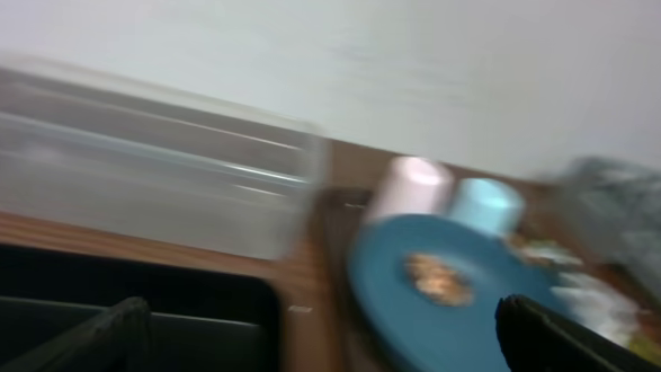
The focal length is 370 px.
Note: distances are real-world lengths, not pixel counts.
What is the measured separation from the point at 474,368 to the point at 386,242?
12.8 centimetres

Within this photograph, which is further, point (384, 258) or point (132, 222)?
point (384, 258)

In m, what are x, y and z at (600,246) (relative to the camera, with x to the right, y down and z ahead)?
(0.375, 0.084, 0.507)

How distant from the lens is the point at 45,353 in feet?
0.203

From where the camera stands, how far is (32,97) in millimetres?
378

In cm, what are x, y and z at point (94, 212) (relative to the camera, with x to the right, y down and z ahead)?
(-20.3, 2.3, 30.9)

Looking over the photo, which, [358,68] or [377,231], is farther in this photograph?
[358,68]

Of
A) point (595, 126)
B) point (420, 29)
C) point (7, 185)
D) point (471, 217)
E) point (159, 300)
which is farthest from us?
point (595, 126)

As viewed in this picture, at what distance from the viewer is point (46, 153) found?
10.80 inches

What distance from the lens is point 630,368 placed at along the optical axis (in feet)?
0.207

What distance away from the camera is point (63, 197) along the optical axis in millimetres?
300

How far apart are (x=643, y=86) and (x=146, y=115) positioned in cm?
76.0

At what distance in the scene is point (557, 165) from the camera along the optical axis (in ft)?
2.236

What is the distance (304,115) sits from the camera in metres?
0.601

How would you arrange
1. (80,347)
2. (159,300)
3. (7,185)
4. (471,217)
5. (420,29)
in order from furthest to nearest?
(420,29) → (471,217) → (7,185) → (159,300) → (80,347)

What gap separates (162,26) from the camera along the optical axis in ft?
1.692

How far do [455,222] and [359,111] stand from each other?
0.282m

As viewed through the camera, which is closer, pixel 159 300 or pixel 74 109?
pixel 159 300

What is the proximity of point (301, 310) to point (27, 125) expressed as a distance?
247mm

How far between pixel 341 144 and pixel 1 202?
1.447 feet

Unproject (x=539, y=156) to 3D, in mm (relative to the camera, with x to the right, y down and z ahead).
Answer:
(383, -55, 670)

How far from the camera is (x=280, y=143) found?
0.396 meters

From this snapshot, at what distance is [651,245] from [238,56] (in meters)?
0.604
